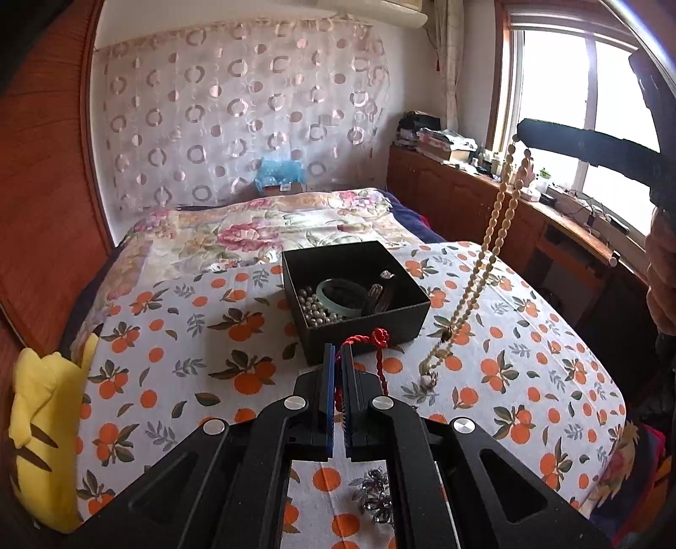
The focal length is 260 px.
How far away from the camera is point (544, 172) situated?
1.101 m

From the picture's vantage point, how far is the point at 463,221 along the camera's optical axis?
152.6cm

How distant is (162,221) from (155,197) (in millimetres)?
859

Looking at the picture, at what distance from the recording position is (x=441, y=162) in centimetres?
156.2

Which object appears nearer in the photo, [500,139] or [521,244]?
[521,244]

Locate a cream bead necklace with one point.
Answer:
(478, 279)

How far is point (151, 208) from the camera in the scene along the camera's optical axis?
1.611m

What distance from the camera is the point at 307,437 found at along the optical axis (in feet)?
0.222

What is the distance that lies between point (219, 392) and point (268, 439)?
0.186 meters

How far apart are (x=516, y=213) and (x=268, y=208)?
1328 millimetres

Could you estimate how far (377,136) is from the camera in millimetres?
1941

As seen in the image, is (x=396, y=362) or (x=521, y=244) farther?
(x=521, y=244)

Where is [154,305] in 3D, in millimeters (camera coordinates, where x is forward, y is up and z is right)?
(290, -25, -249)

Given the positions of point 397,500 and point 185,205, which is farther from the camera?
point 185,205

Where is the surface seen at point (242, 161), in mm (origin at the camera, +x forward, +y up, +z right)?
(1732, 969, -727)

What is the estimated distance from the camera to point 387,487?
0.148 meters

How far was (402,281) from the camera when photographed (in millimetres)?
289

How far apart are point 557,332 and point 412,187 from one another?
1.876 metres
